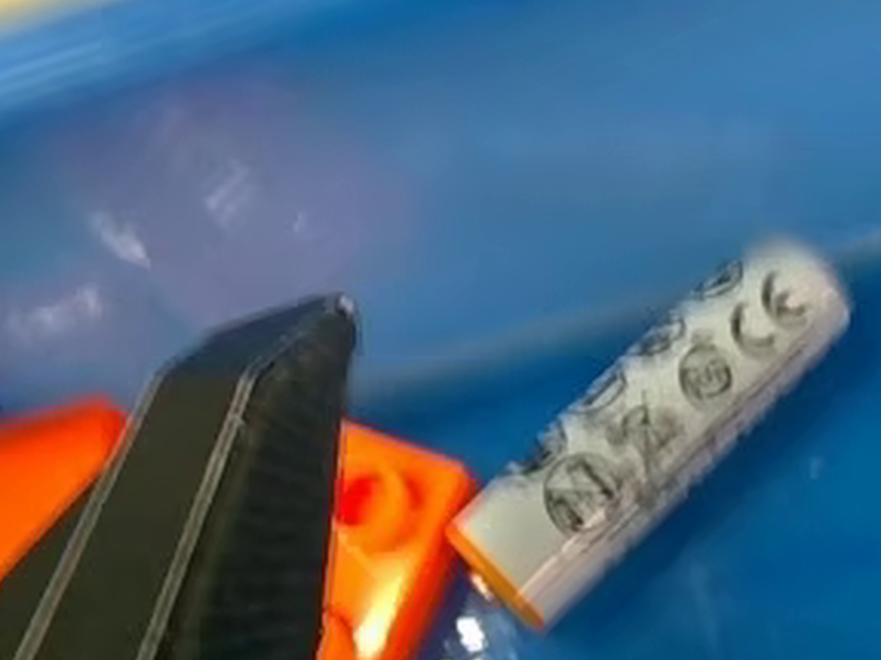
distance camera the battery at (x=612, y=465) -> 13.4 centimeters.
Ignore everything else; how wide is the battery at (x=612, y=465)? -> 1.6 centimeters.
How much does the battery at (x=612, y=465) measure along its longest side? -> 5.4 centimeters.
